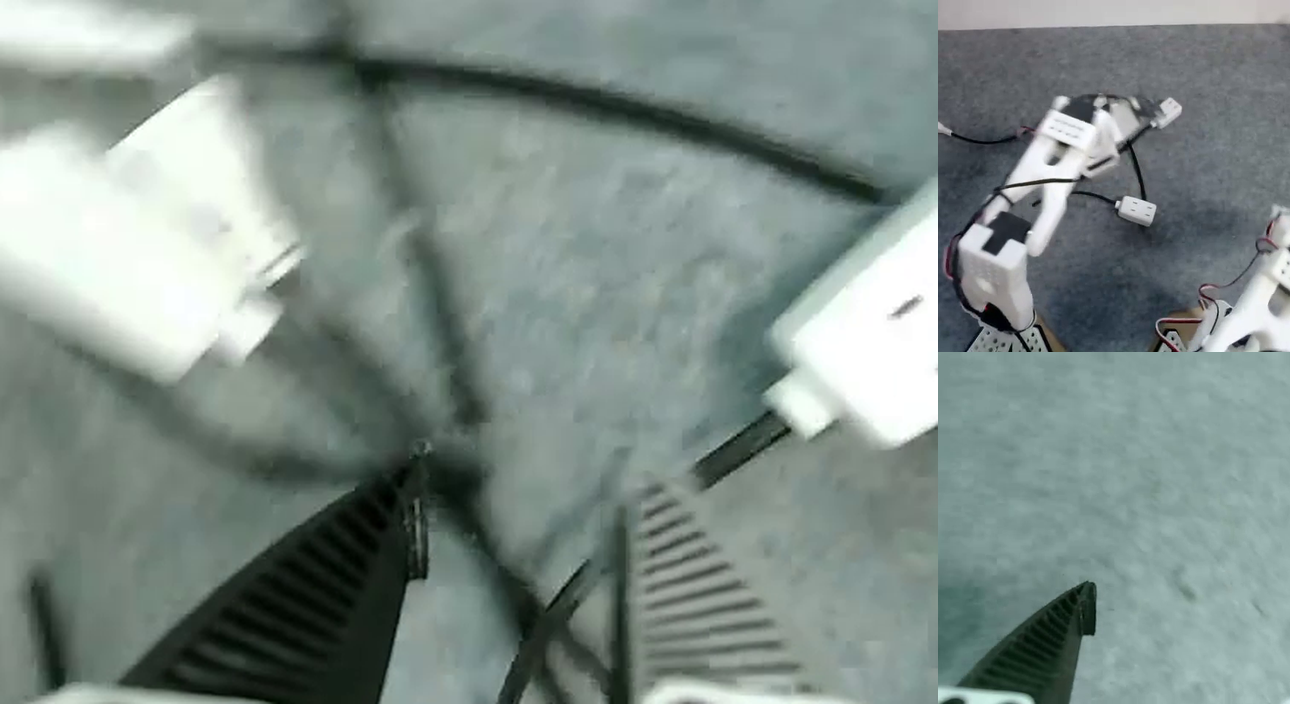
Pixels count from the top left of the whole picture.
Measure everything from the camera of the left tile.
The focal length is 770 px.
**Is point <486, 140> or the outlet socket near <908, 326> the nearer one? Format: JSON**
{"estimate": "outlet socket near <908, 326>"}

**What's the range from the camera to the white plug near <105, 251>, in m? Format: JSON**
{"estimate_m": 0.141}

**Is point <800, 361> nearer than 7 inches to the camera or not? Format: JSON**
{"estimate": true}

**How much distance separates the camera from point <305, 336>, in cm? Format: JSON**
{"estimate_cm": 16.6}

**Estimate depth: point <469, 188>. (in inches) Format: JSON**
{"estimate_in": 6.0}

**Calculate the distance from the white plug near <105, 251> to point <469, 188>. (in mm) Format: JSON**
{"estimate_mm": 69}

